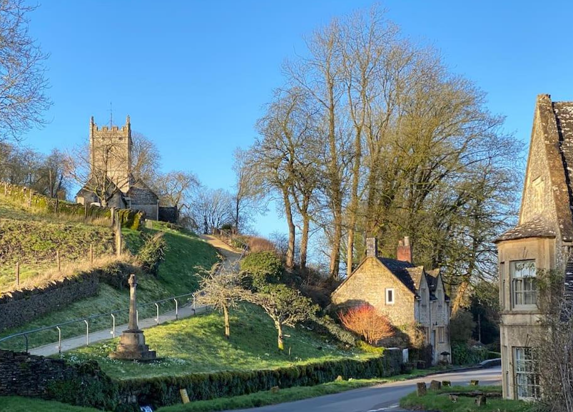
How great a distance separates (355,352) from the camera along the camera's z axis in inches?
1659

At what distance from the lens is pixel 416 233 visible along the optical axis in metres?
51.5

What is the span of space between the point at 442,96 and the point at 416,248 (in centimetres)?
1151

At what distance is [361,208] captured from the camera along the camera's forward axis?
171ft

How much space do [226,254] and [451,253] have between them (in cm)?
1921

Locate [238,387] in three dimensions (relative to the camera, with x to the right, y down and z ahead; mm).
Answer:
(-1863, 7074, 27659)

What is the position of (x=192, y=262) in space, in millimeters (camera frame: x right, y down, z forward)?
(-6898, 4130, 52426)

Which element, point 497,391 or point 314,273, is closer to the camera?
point 497,391

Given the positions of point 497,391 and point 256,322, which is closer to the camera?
point 497,391

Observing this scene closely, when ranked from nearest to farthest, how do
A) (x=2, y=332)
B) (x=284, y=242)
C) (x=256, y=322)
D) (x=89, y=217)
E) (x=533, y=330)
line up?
(x=533, y=330) → (x=2, y=332) → (x=256, y=322) → (x=89, y=217) → (x=284, y=242)

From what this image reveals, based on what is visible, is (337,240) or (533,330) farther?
(337,240)

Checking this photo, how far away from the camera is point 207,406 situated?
944 inches

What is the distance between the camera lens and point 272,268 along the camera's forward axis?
1827 inches

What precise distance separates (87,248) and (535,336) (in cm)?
2964

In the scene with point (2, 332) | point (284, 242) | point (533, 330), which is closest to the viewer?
point (533, 330)

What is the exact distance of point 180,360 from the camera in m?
28.5

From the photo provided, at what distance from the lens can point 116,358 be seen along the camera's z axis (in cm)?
2636

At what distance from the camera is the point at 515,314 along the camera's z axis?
23085 mm

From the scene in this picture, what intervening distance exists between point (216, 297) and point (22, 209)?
21331 mm

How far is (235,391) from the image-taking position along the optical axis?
27409 millimetres

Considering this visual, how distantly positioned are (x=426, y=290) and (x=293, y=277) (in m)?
9.33

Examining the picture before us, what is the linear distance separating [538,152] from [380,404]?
34.9 feet

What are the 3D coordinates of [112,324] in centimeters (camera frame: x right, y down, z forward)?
(-802, 548, 3287)
